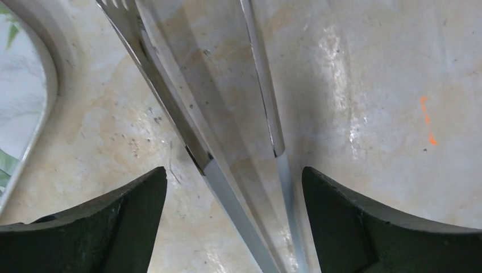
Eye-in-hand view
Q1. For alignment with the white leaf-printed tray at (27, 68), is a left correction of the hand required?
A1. Yes.

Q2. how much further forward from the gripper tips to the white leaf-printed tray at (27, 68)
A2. The white leaf-printed tray at (27, 68) is 0.047 metres ahead.

